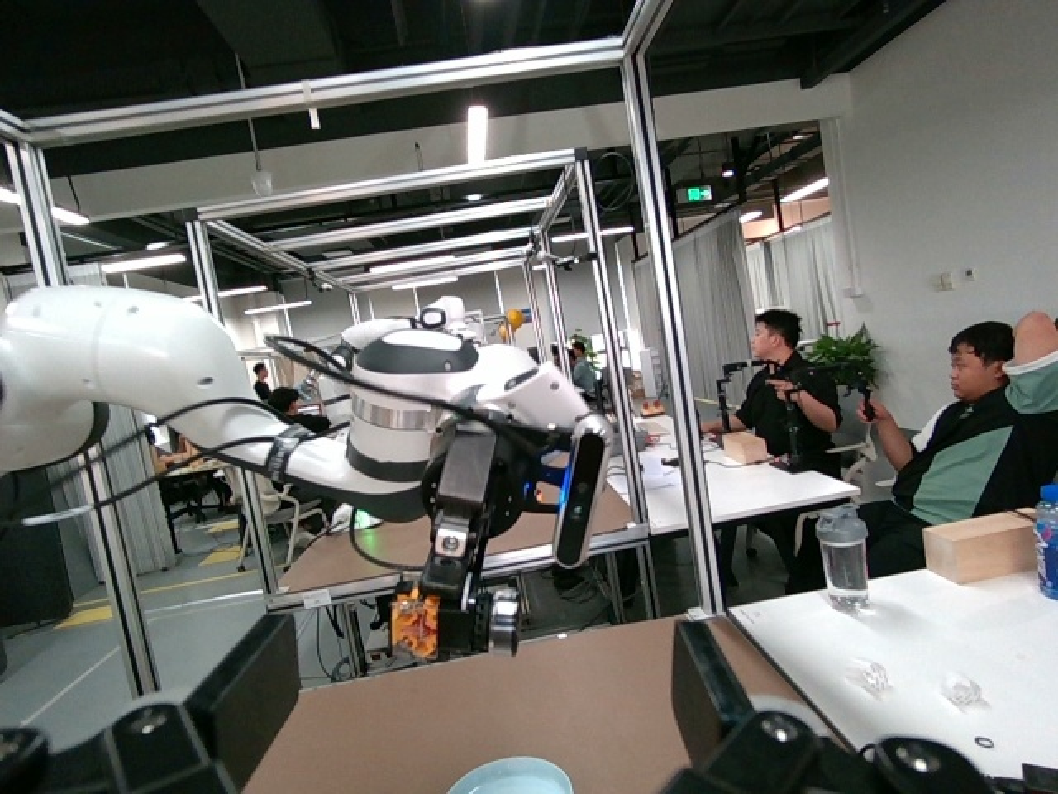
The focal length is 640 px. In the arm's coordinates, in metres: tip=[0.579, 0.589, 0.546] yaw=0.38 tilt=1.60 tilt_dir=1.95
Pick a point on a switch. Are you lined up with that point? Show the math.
Switch: pixel (455, 621)
Spot straight below the gripper: below the image
Gap right in the image ≈ -0.069 m
Gap up in the image ≈ 0.310 m
Image right, in the arm's axes = (cos(yaw), sin(yaw)) = (cos(0.38), sin(0.38)) = (0.929, 0.371)
Image up, in the arm's axes = (-sin(yaw), cos(yaw)) = (-0.371, 0.929)
Move = gap right * image right + gap up * image up = -0.069 * (0.929, 0.371) + 0.310 * (-0.371, 0.929) = (-0.179, 0.262) m
Goal = tip + move = (0.579, 0.589) + (-0.179, 0.262) = (0.400, 0.851) m
Distance to move = sqrt((-0.179)^2 + 0.262^2) = 0.317 m
Lined up (within 0.02 m)? 0.317 >= 0.02, so no
